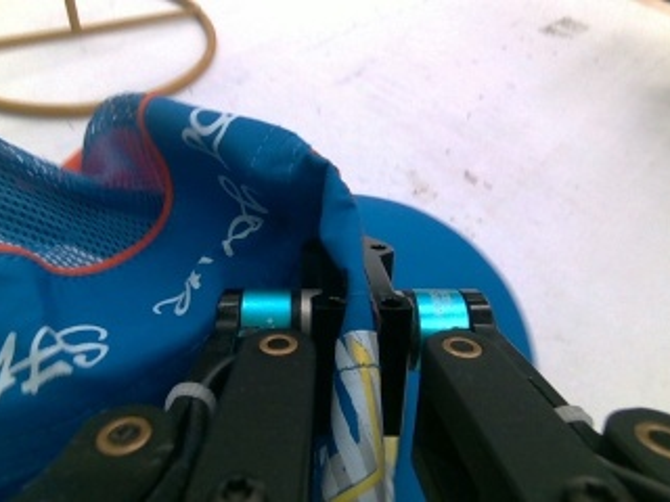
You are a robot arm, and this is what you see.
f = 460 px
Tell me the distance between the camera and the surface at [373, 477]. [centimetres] 7.1
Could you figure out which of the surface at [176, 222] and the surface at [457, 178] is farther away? surface at [457, 178]
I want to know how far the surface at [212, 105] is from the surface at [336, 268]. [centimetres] 18.1
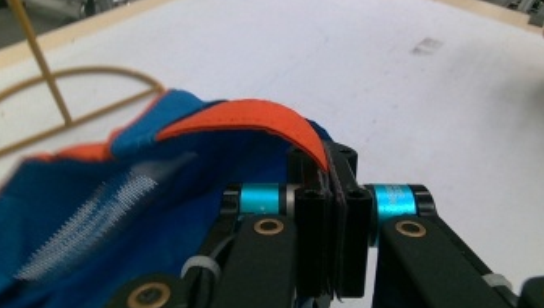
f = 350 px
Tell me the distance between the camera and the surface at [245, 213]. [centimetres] 8.6
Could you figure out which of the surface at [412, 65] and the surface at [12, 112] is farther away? surface at [412, 65]
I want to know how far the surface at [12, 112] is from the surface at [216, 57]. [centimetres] 18.3
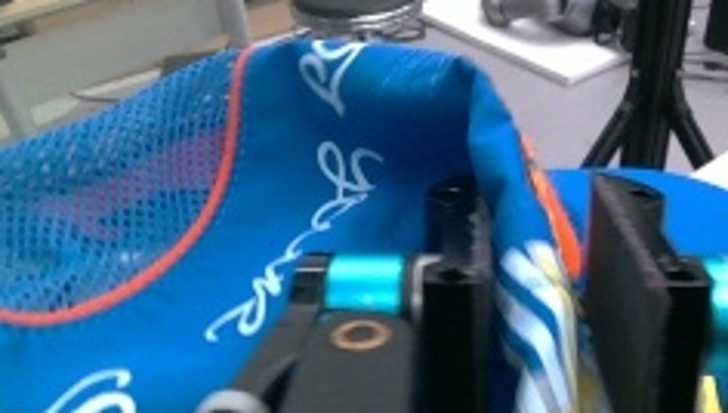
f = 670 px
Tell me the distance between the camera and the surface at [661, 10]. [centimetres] 123.4
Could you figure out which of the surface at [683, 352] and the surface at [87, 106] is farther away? surface at [87, 106]
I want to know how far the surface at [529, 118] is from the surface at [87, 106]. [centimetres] 140.1
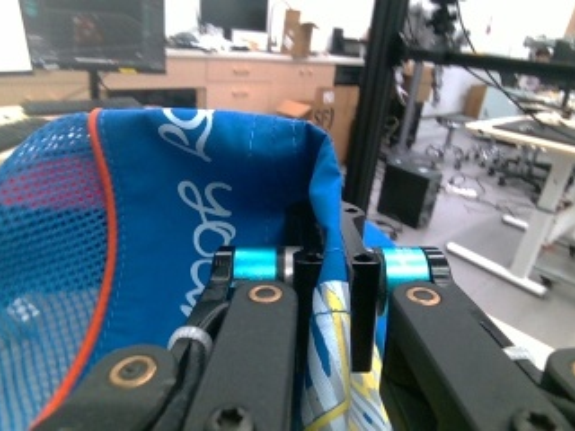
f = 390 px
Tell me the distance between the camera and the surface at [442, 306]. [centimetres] 7.1
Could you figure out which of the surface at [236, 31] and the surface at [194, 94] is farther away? surface at [236, 31]
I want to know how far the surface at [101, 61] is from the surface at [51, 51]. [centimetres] 17.5
